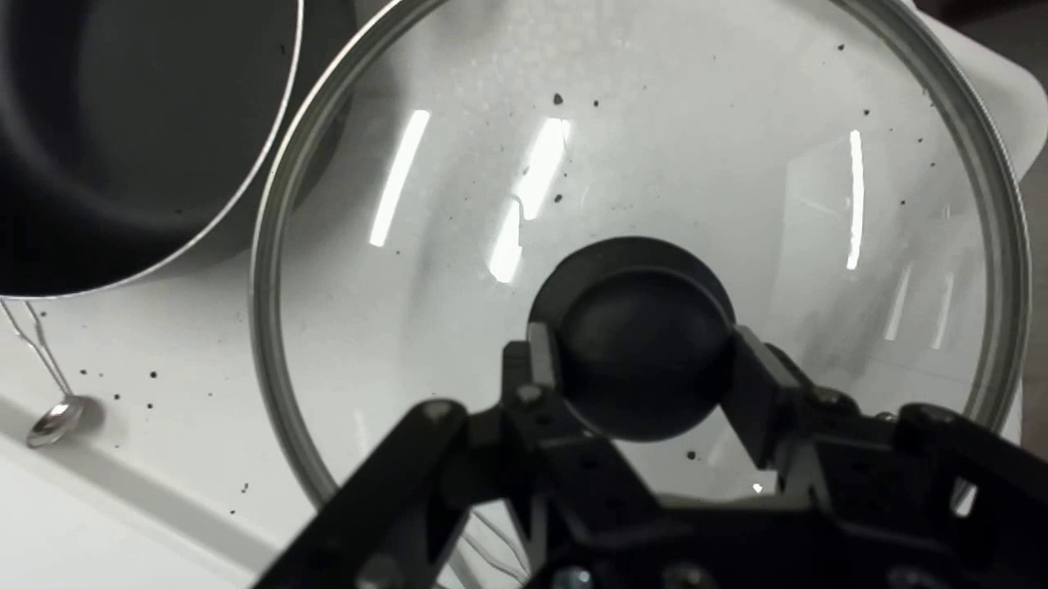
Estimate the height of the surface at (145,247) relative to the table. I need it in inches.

approx. 0.9 in

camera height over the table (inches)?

approx. 13.7 in

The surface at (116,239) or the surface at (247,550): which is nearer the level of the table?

the surface at (247,550)

